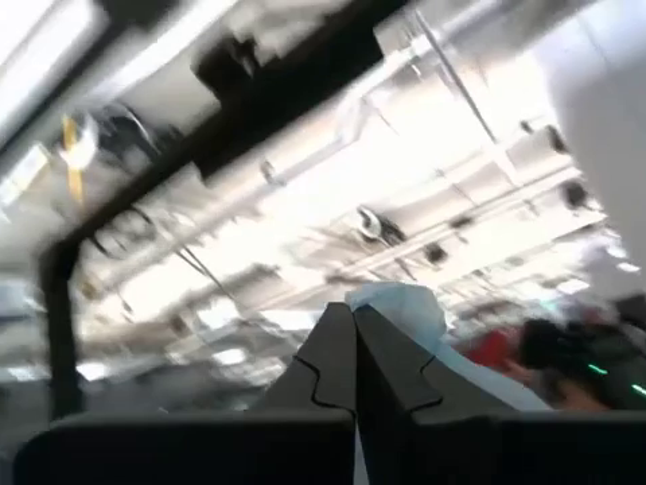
**Quick one: the spot at [467, 23] or the spot at [148, 381], which is farther out from the camera?**
spot at [148, 381]

**Is the spot at [93, 165] less than 6 m out from the lens?**
yes

**Work out which of the spot at [630, 429] and the spot at [225, 383] is closer to the camera.**
spot at [630, 429]

**Let me know the depth of the spot at [425, 132]. Report lengths in metres. A rough figure will do. Number only.**
3.4

**Report the depth value at the spot at [54, 205]. Report lengths in metres. A rough figure will do. Number only.**
3.0

**How far is it from the spot at [425, 132] over to the spot at [54, 205]? Report lengths in metres. A rough figure will do. Number only.**
2.8

